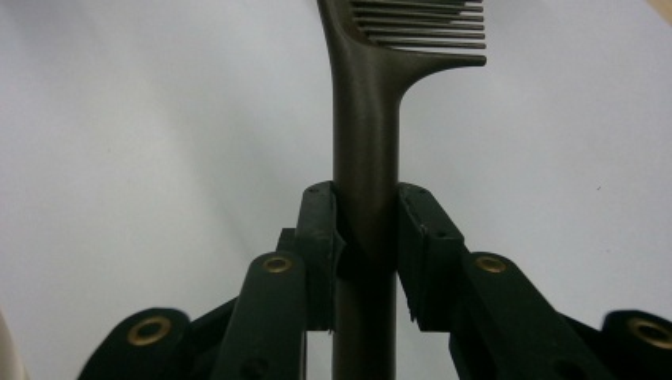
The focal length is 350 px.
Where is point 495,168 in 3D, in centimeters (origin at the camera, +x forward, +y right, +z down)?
(23.0, 10.7, -1.4)

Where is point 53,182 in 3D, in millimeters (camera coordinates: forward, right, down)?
(193, -159, -4)

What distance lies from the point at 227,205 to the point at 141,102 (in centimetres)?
8.6

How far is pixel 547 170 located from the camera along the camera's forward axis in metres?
0.235

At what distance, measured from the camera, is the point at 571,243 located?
221 millimetres

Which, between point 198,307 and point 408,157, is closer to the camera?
point 198,307

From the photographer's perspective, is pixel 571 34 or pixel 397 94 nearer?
pixel 397 94

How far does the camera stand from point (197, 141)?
21.0 centimetres

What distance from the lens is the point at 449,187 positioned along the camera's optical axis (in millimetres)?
222

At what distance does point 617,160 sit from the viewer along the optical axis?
0.244 m

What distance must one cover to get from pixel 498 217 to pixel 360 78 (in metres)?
0.175

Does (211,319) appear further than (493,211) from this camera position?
No

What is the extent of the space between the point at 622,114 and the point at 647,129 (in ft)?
0.069

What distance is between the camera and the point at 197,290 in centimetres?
18.6

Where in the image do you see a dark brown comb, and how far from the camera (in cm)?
(365, 143), 8.3 cm

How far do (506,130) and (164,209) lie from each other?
0.749 feet

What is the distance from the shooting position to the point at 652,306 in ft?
0.706

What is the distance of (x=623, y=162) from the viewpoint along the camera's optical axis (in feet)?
0.802
